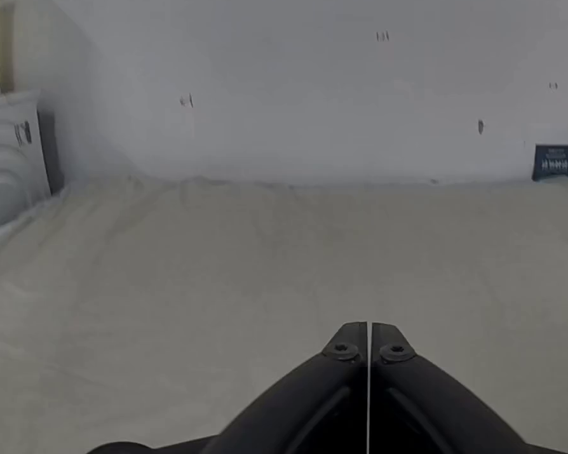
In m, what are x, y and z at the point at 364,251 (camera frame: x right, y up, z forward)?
(0.153, -0.050, 0.690)

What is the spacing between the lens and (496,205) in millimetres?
835

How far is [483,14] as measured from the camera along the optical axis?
2.842 ft

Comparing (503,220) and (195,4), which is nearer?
(503,220)

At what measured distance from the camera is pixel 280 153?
1.175 m

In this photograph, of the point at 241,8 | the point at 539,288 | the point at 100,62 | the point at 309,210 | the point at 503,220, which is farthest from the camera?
the point at 100,62

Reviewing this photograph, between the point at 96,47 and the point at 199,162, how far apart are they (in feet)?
1.955

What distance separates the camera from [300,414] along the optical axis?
0.235ft

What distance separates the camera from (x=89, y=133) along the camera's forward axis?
1.277 meters

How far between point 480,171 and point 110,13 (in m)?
1.434

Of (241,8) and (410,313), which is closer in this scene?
(410,313)

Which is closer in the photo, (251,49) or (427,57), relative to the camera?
(427,57)

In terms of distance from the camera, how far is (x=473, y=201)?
0.868m

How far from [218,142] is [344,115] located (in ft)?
1.414

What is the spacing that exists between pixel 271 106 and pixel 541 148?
37.32 inches

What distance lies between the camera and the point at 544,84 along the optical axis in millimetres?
912

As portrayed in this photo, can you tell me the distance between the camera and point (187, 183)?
1139mm

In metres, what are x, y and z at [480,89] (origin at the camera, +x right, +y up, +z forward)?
(0.616, 0.433, 0.970)

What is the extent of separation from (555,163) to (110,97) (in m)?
1.643

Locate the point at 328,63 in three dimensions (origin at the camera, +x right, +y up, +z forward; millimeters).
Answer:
(124, 502, 1028)

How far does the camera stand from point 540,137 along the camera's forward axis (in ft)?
3.251

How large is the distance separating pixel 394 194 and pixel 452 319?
1.792 feet

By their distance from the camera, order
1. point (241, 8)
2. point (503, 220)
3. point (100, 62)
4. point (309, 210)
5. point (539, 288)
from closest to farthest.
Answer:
1. point (539, 288)
2. point (503, 220)
3. point (309, 210)
4. point (241, 8)
5. point (100, 62)
